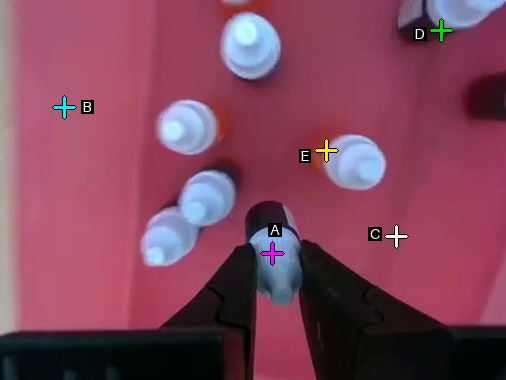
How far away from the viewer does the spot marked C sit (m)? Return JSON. {"estimate_m": 0.153}
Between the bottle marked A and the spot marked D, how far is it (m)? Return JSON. {"estimate_m": 0.092}
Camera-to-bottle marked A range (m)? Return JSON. {"estimate_m": 0.095}
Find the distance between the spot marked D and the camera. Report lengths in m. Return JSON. {"estimate_m": 0.114}
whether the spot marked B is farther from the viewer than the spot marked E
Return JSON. {"estimate": true}
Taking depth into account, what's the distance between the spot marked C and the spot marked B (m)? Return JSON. {"estimate_m": 0.156}
